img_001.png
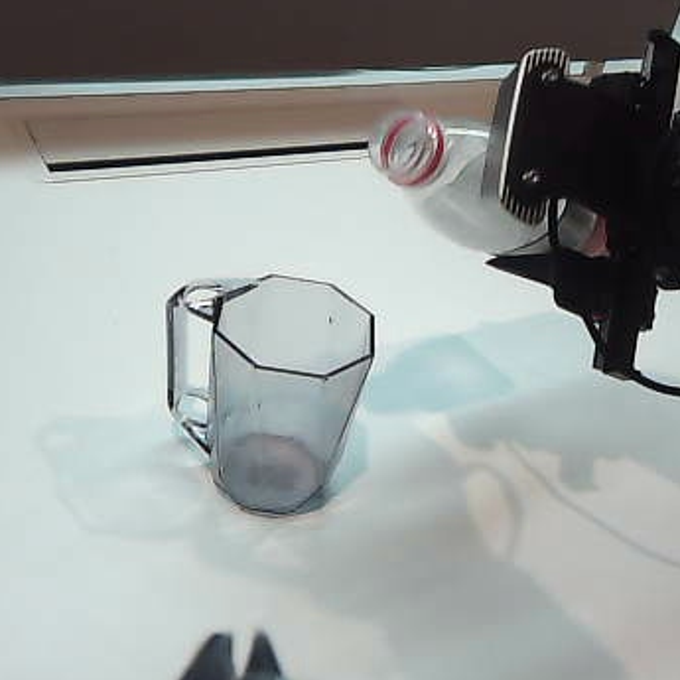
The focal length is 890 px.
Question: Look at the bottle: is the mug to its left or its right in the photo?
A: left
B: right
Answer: A

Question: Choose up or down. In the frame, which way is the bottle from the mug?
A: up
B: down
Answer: A

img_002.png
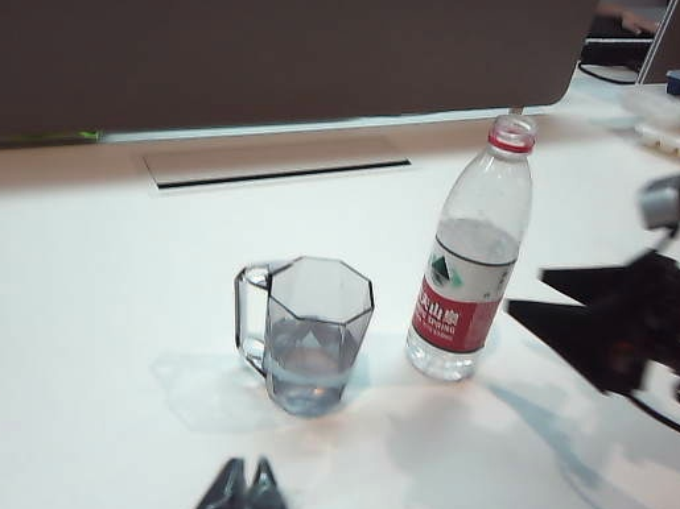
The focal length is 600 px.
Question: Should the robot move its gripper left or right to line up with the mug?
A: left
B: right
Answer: B

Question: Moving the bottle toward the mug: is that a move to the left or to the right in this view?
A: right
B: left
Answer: B

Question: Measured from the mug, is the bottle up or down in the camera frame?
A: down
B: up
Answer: B

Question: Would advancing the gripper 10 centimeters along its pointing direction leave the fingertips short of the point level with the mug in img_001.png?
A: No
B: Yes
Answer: B

